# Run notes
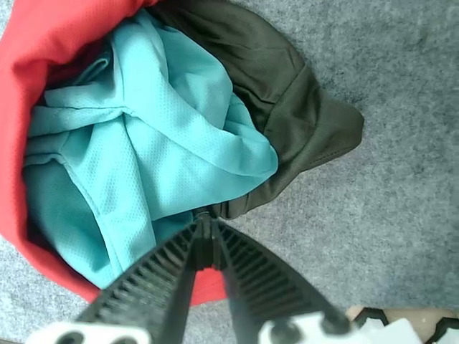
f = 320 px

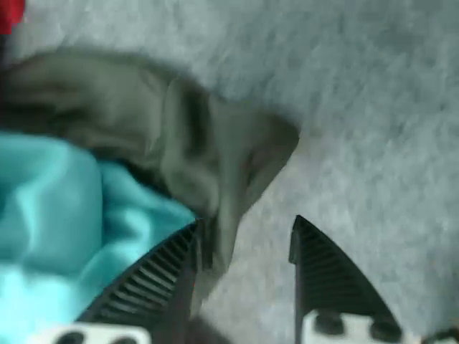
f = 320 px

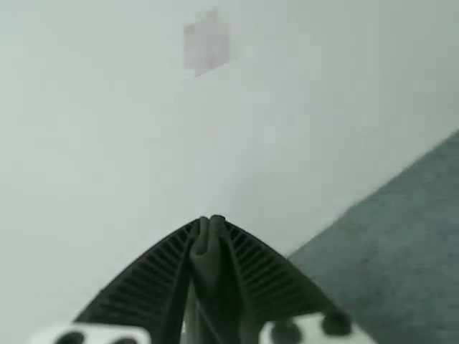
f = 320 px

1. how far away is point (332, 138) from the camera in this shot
around 53.0 cm
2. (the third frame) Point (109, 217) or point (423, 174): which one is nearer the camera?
point (109, 217)
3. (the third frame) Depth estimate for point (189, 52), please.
around 42.3 cm
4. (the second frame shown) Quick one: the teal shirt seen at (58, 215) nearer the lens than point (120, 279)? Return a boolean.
false
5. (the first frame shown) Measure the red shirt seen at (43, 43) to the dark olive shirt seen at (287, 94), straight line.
around 14.0 cm
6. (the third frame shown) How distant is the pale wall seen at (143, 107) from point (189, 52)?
around 9.5 cm
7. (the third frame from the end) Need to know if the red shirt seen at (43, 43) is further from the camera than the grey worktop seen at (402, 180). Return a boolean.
false
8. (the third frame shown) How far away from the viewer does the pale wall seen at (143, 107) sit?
around 43.2 cm
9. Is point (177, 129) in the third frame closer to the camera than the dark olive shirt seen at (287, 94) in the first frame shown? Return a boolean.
false
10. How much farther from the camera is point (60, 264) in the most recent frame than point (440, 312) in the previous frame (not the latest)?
28.5 cm
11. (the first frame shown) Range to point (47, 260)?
around 15.7 cm
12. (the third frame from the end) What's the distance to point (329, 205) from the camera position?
around 24.1 cm
